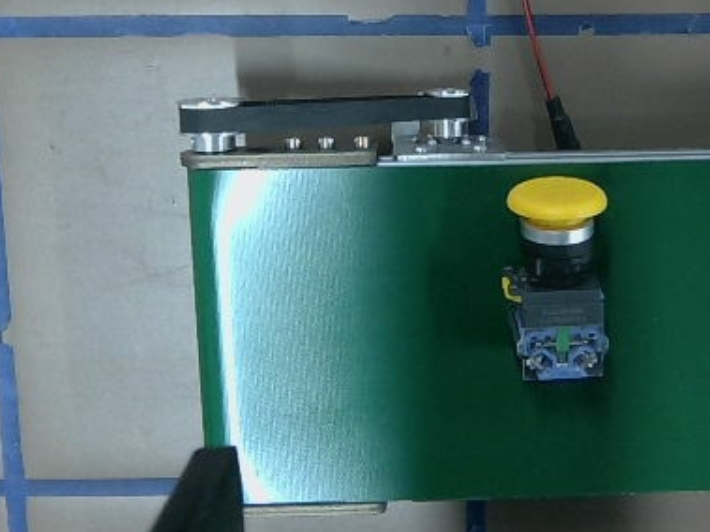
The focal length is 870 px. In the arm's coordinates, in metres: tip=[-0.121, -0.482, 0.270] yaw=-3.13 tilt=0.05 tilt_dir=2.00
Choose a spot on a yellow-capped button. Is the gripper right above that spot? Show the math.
Yellow-capped button: at (553, 203)
Spot straight below the gripper: (451, 211)
Offset right in the picture: about 0.039 m
Offset up in the picture: about 0.008 m
Picture right, in the arm's axes = (cos(yaw), sin(yaw)) = (cos(-3.13), sin(-3.13)) = (-1.000, -0.012)
Picture up, in the arm's axes = (-sin(yaw), cos(yaw)) = (0.012, -1.000)
Move = offset right * picture right + offset up * picture up = 0.039 * (-1.000, -0.012) + 0.008 * (0.012, -1.000) = (-0.039, -0.008) m
New position = tip + move = (-0.121, -0.482) + (-0.039, -0.008) = (-0.160, -0.490) m
Length of the move = sqrt((-0.039)^2 + (-0.008)^2) = 0.040 m
Lined up (within 0.02 m)? 0.040 >= 0.02, so no
